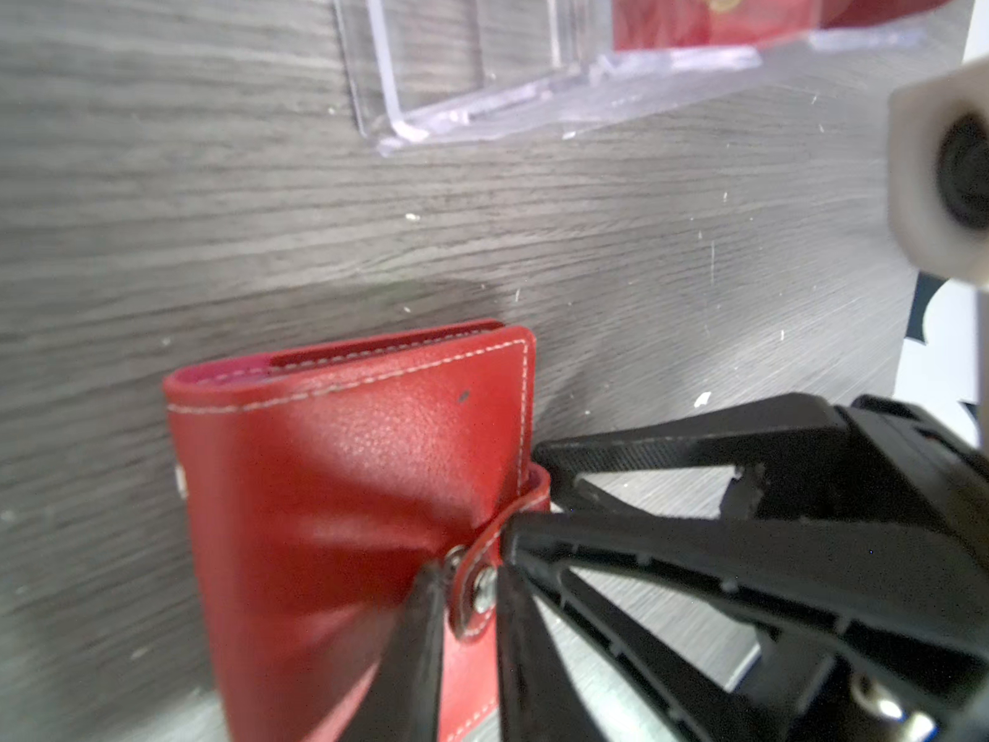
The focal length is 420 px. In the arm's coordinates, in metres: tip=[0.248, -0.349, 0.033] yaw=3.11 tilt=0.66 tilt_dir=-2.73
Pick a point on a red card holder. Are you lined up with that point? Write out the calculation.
Red card holder: pixel (355, 452)
Spot straight below the gripper: (458, 597)
Error right in the picture ~ -0.021 m
Error up in the picture ~ 0.037 m
Picture right, in the arm's axes = (cos(yaw), sin(yaw)) = (cos(3.11), sin(3.11)) = (-1.000, 0.032)
Picture up, in the arm's axes = (-sin(yaw), cos(yaw)) = (-0.032, -1.000)
Move = error right * picture right + error up * picture up = -0.021 * (-1.000, 0.032) + 0.037 * (-0.032, -1.000) = (0.020, -0.038) m
Goal = tip + move = (0.248, -0.349) + (0.020, -0.038) = (0.268, -0.387) m
Distance to move = sqrt(0.020**2 + (-0.038)**2) = 0.043 m
Lined up (within 0.02 m)? 0.043 >= 0.02, so no
